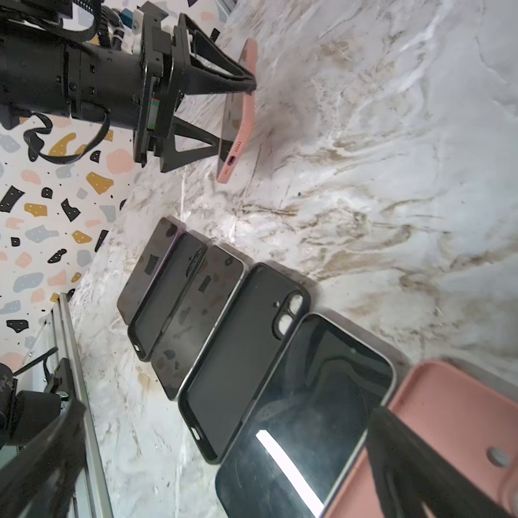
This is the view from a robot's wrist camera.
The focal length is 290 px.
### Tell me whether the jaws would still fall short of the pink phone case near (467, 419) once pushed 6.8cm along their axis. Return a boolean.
false

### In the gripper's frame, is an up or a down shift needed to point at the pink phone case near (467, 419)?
down

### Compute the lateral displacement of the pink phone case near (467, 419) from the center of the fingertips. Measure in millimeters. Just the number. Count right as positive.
120

